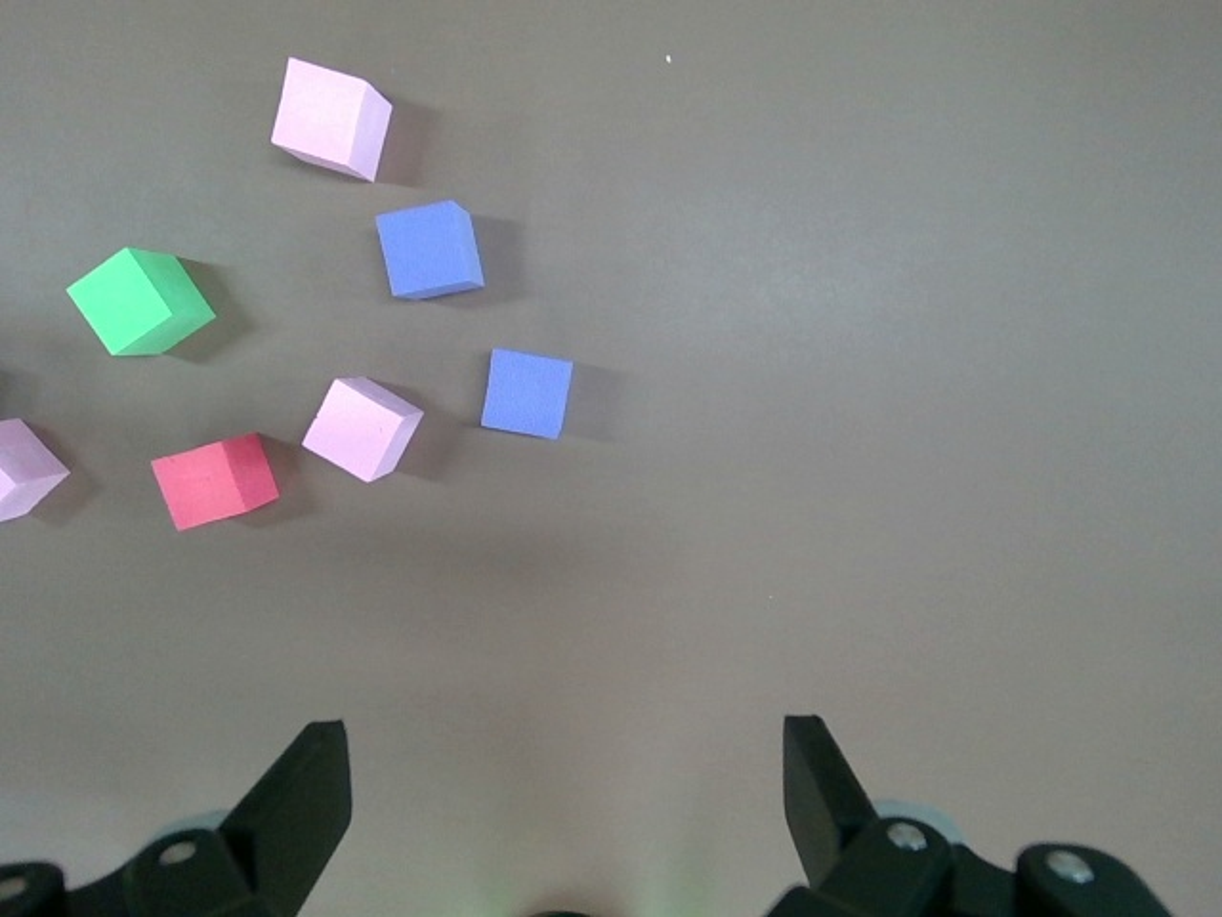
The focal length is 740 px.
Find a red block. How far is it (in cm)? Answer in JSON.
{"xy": [222, 478], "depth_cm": 58.5}
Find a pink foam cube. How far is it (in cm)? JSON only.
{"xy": [31, 472], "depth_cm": 61.0}
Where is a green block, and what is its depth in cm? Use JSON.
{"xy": [138, 300], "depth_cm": 56.2}
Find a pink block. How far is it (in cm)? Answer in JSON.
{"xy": [333, 115], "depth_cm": 53.9}
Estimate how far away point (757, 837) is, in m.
0.689
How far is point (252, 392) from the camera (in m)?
0.634
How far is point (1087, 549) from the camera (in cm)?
63.7
